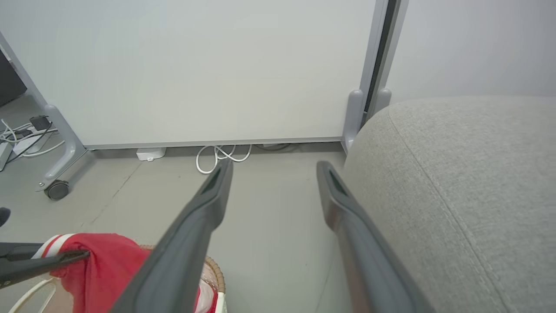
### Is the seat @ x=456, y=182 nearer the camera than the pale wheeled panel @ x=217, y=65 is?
Yes.

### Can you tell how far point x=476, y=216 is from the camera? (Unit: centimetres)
I'd say 16.3 centimetres.

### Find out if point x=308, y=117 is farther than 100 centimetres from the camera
No.

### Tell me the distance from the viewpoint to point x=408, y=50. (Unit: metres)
Maybe 0.530 metres.

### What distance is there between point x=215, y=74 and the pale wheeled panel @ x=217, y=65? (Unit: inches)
Roughly 0.9 inches in a straight line.

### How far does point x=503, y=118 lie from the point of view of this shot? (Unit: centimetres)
About 23.9 centimetres.

